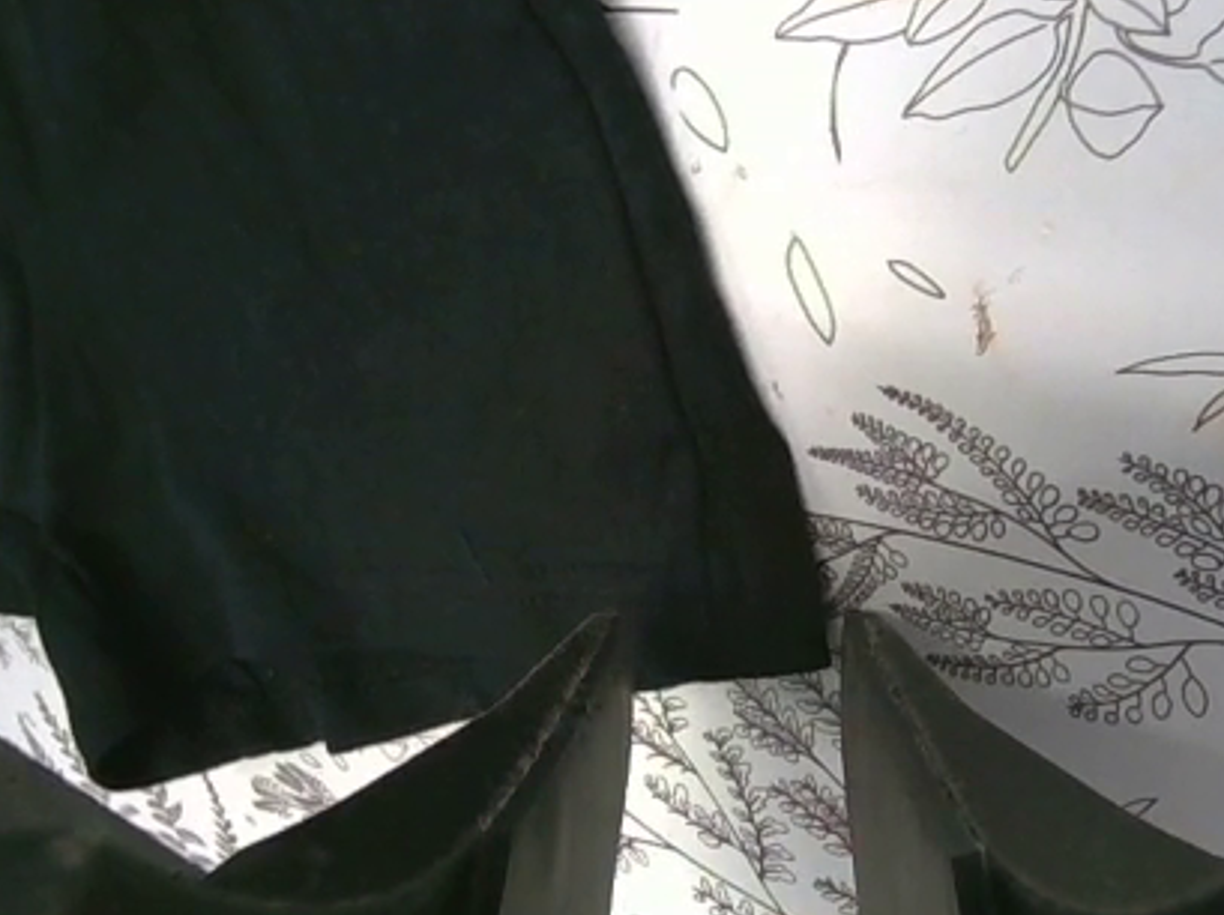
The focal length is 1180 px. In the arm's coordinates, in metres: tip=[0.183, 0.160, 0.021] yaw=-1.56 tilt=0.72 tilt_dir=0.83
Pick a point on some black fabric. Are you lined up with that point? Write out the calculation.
Black fabric: pixel (261, 333)
Where the gripper would land if lowered vertically: (771, 611)
Offset right in the picture ~ -0.096 m
Offset up in the picture ~ 0.024 m
Picture right, in the arm's axes = (cos(yaw), sin(yaw)) = (cos(-1.56), sin(-1.56)) = (0.011, -1.000)
Picture up, in the arm's axes = (-sin(yaw), cos(yaw)) = (1.000, 0.011)
Move = offset right * picture right + offset up * picture up = -0.096 * (0.011, -1.000) + 0.024 * (1.000, 0.011) = (0.023, 0.096) m
Target = tip + move = (0.183, 0.160) + (0.023, 0.096) = (0.206, 0.256) m
Length of the move = sqrt(0.023**2 + 0.096**2) = 0.099 m
Lined up (within 0.02 m)? 0.099 >= 0.02, so no
